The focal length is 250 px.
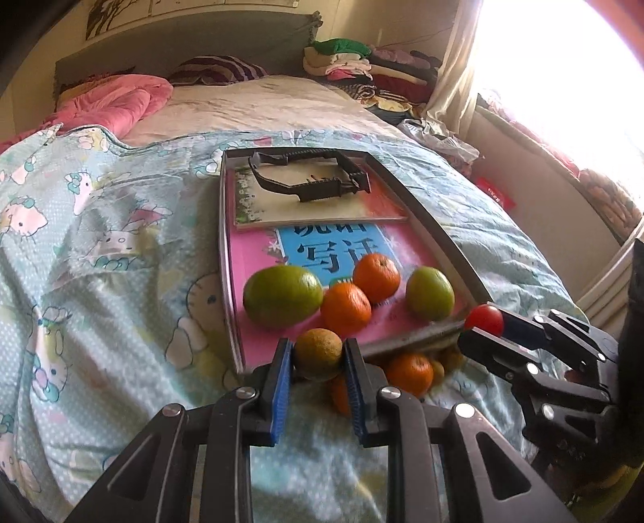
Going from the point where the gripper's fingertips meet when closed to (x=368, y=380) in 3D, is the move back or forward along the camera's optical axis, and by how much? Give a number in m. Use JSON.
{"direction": "back", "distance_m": 0.044}

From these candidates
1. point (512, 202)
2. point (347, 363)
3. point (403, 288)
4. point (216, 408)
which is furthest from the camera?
point (512, 202)

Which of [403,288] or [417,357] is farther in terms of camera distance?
[403,288]

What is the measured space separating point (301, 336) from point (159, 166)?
14.43 inches

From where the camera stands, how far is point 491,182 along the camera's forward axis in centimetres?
130.6

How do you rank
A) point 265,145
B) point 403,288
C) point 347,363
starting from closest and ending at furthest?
point 347,363
point 403,288
point 265,145

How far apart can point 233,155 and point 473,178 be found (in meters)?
1.69

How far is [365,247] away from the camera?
0.828 feet

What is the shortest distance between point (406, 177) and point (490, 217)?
0.579ft

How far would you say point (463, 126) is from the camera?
132.1 centimetres

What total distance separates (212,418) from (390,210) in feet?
0.95

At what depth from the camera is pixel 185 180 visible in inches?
10.94

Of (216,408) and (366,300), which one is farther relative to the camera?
(366,300)

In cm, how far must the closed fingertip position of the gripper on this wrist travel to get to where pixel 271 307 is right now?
4.3

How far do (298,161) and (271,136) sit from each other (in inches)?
4.89

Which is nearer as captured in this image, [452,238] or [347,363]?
[347,363]

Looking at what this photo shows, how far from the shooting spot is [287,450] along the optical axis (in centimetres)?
12.6

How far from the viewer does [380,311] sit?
8.08 inches

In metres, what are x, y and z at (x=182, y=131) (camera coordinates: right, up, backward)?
(-0.305, 0.334, -0.413)

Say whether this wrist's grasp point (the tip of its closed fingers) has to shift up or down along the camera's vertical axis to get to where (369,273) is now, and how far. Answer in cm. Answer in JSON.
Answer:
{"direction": "up", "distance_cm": 4.1}

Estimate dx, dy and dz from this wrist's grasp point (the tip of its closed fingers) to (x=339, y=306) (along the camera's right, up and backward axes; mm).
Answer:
(13, 18, -36)

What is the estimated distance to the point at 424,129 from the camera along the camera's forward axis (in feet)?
4.32

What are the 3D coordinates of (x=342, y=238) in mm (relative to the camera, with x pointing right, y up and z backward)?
(23, 45, -254)

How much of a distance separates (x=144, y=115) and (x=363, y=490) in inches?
39.14

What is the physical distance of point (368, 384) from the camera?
0.08m

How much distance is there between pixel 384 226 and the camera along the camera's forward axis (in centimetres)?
28.1

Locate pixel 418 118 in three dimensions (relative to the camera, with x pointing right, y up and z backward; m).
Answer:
(0.720, 1.188, -1.407)
